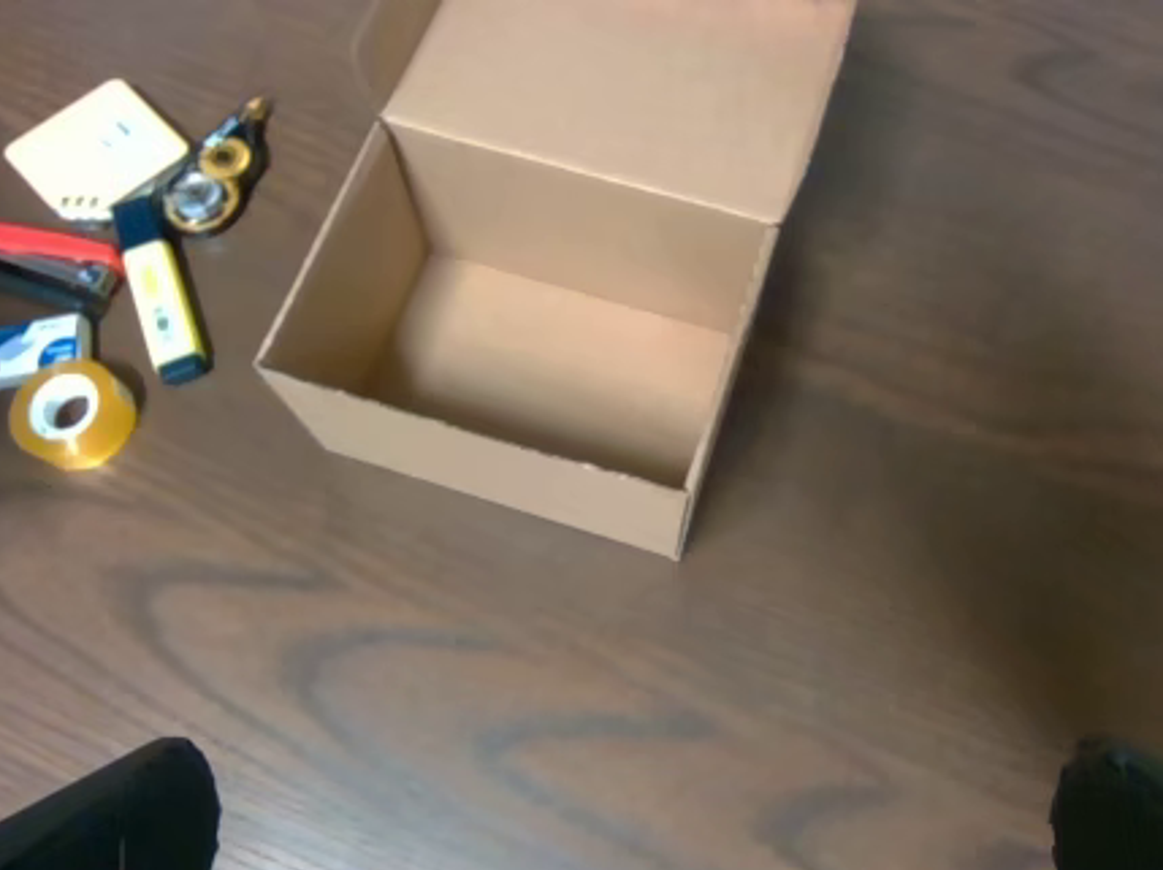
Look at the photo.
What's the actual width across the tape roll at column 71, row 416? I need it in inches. 2.3
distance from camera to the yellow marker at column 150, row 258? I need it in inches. 18.8
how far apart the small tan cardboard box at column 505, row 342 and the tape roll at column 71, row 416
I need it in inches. 9.2
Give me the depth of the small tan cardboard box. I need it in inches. 18.8
